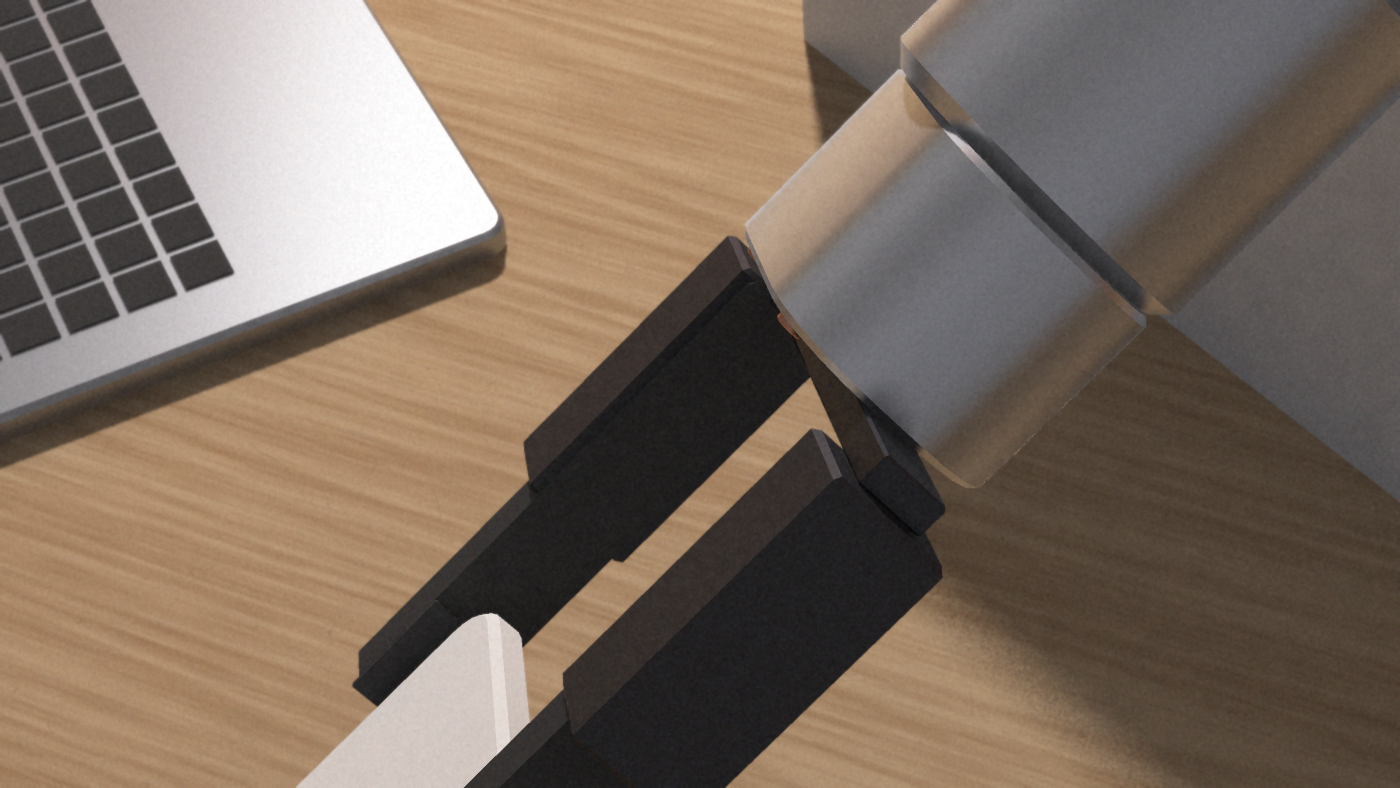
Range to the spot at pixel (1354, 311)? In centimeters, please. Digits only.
81.1
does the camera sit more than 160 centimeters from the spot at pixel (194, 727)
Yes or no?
No
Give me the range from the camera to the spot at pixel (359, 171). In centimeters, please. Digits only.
94.1
